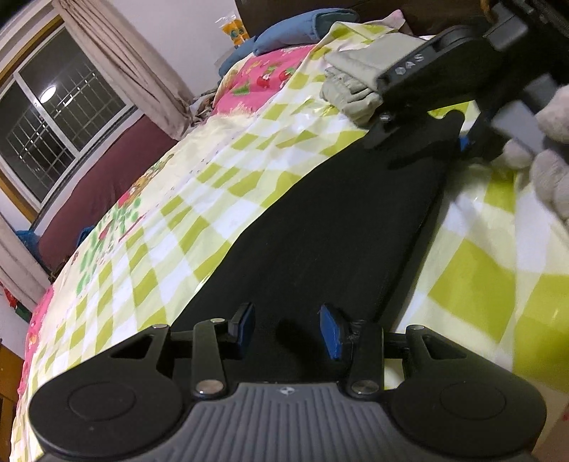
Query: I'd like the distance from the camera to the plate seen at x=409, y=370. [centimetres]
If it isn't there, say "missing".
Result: missing
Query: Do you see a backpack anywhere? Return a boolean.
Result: false
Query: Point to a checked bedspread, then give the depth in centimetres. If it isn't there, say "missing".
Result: x=170, y=227, 44.2 centimeters
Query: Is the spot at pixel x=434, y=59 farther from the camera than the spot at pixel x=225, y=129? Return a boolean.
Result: false
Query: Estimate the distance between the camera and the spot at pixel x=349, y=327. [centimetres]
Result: 10.5 centimeters
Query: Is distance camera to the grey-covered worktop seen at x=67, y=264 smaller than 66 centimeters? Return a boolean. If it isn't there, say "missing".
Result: missing
